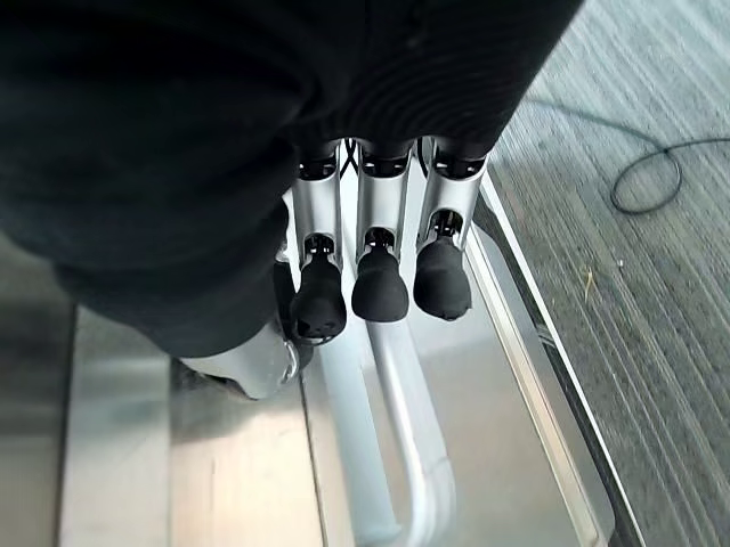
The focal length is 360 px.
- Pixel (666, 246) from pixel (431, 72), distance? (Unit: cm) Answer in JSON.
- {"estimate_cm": 57.2}
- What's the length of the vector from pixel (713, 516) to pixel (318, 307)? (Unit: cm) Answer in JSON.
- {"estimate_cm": 58.8}
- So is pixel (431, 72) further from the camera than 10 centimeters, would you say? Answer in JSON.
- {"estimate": false}
